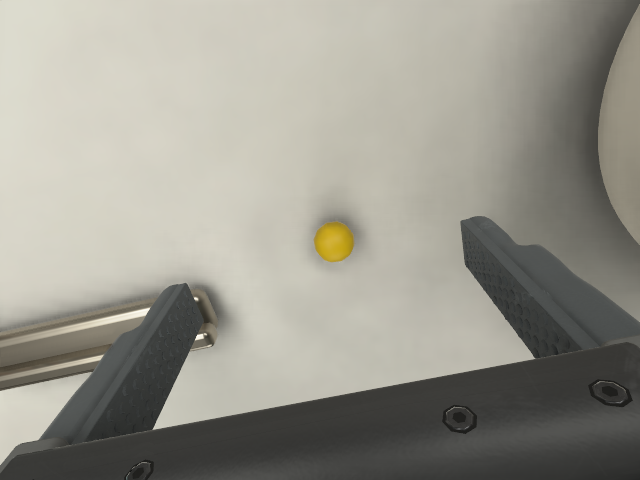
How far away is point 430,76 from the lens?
161 mm

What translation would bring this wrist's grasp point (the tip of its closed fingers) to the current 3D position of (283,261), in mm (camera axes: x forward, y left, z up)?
(45, 21, 2)

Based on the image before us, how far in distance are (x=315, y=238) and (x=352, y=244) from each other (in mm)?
18

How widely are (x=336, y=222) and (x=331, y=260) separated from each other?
1.8 centimetres

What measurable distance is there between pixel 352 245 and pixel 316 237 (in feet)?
0.06

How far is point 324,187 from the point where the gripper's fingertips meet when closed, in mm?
48

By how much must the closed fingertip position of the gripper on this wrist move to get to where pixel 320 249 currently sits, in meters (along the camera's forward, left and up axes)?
(0.024, 0.001, 0.009)

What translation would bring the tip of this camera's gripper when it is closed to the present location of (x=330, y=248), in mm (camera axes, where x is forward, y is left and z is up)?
(21, -3, 10)

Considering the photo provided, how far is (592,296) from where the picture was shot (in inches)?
3.44

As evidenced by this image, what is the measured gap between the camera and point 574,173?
179 mm

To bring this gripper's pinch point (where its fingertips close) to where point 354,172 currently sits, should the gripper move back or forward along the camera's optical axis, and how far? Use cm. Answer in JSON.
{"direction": "forward", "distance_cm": 2.6}

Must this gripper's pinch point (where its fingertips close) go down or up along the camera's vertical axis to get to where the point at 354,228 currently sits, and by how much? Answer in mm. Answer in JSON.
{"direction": "up", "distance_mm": 19}

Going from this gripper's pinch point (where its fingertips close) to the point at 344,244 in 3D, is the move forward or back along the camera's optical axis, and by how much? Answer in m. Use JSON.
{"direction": "forward", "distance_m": 0.021}

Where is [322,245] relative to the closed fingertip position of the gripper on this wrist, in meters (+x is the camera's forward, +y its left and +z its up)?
(0.022, 0.000, 0.011)

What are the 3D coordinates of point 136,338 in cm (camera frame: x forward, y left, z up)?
(12.1, 5.9, -3.2)

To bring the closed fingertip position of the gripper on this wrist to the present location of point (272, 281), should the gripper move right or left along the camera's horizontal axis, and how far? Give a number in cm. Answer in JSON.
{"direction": "left", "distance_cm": 2.7}

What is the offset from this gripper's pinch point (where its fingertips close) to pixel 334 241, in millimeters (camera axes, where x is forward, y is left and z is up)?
(20, -5, 13)

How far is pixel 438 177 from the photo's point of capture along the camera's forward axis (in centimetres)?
17.9

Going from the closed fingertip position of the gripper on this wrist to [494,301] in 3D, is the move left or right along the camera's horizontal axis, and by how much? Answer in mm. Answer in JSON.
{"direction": "right", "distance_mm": 55}

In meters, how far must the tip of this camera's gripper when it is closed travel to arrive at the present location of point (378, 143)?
0.07
